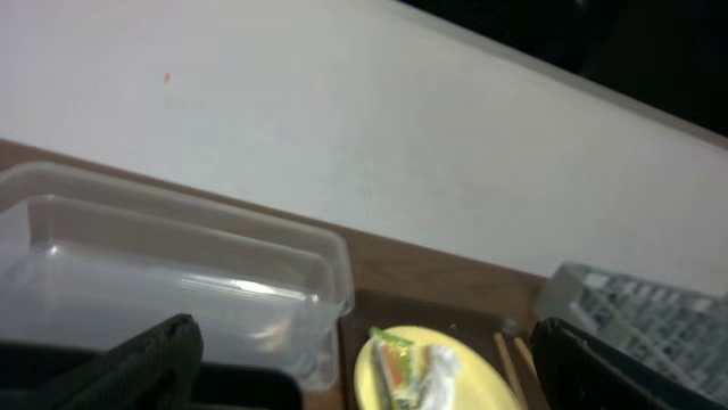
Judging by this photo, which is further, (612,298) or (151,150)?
(612,298)

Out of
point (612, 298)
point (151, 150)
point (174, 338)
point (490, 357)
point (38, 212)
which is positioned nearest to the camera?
point (174, 338)

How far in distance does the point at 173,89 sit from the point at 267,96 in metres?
0.135

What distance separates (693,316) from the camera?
66.7 centimetres

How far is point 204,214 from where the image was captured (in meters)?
0.398

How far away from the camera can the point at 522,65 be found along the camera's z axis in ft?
1.917

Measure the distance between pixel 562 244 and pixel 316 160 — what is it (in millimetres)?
527

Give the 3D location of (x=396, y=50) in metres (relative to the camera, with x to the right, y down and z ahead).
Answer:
(0.044, -0.232, 0.553)

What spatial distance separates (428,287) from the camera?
586 millimetres

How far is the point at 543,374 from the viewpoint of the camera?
0.302 feet

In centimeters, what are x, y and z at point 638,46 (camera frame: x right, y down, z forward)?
(43.4, -25.4, 58.4)

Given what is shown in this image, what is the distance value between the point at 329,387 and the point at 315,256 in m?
0.138

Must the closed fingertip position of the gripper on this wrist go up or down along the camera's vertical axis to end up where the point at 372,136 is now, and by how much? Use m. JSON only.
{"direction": "up", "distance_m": 0.147}

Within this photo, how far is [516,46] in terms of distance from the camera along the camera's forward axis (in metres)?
0.563

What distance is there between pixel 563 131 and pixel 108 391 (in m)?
0.718

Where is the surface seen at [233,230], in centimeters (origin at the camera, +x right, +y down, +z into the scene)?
(-14.7, 2.8, 40.8)

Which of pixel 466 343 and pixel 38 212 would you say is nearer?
pixel 38 212

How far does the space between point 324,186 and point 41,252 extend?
0.376 meters

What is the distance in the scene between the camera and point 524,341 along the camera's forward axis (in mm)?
533

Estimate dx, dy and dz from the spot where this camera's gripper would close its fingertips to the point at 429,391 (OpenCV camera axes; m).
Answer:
(0.065, 0.156, 0.281)

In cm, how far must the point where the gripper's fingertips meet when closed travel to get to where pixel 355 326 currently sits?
37.2

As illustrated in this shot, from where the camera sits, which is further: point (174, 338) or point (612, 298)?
point (612, 298)

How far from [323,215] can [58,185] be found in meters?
0.376

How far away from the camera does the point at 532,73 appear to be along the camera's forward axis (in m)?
0.594

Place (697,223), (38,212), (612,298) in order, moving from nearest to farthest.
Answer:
(38,212), (612,298), (697,223)

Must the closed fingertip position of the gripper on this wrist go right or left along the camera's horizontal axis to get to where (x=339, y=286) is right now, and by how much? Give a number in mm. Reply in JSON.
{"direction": "left", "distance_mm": 26}

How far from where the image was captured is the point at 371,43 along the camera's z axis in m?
0.545
